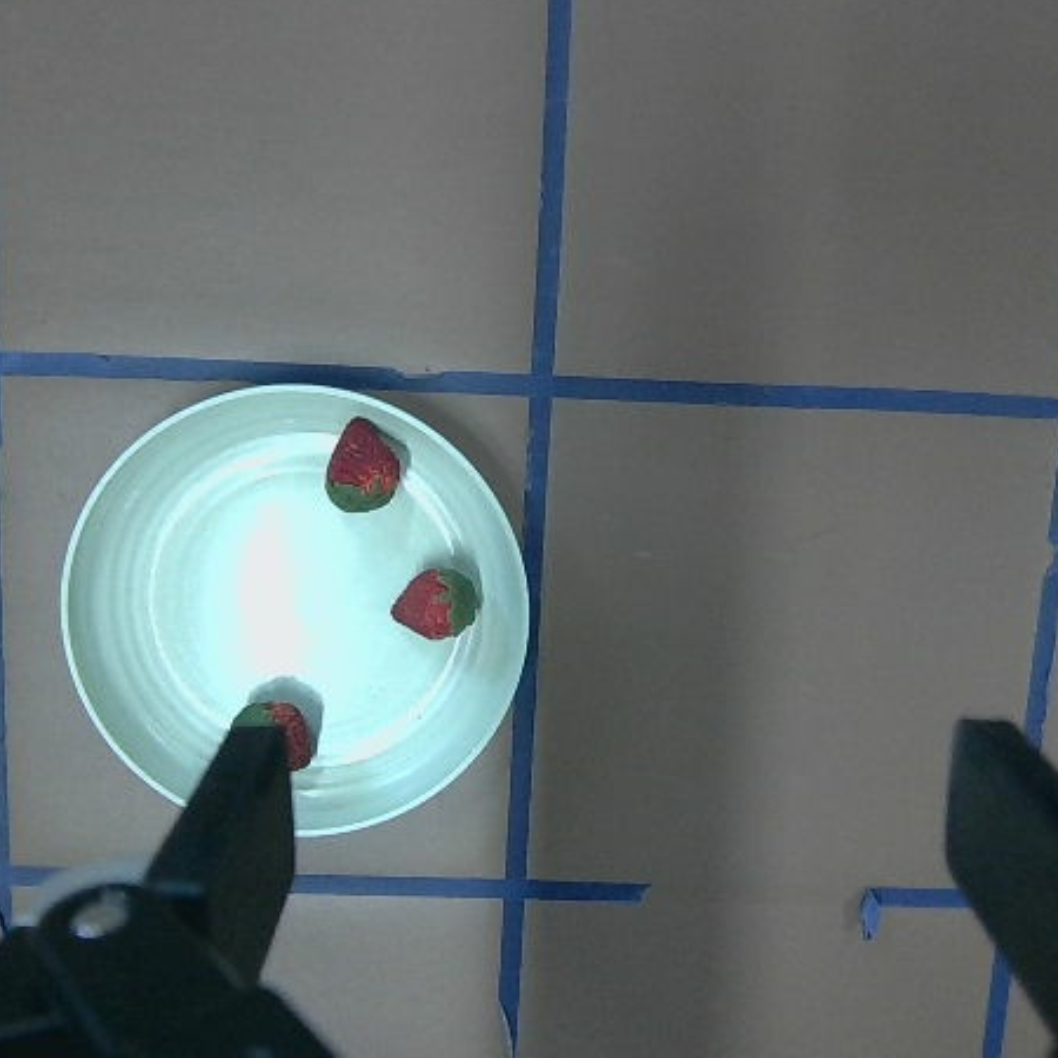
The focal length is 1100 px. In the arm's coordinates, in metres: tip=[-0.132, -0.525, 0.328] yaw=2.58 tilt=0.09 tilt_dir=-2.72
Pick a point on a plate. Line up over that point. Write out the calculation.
Plate: pixel (217, 614)
Going straight down, the gripper lands at: (545, 481)
Error right in the picture ≈ -0.143 m
Error up in the picture ≈ -0.054 m
Picture right, in the arm's axes = (cos(yaw), sin(yaw)) = (cos(2.58), sin(2.58)) = (-0.846, 0.533)
Picture up, in the arm's axes = (-sin(yaw), cos(yaw)) = (-0.533, -0.846)
Move = error right · picture right + error up · picture up = -0.143 · (-0.846, 0.533) + (-0.054) · (-0.533, -0.846) = (0.150, -0.031) m
Goal = tip + move = (-0.132, -0.525) + (0.150, -0.031) = (0.018, -0.556) m
Distance to move = √(0.150² + (-0.031)²) = 0.153 m
Lined up before moving (within 0.02 m)? 0.153 ≥ 0.02, so no
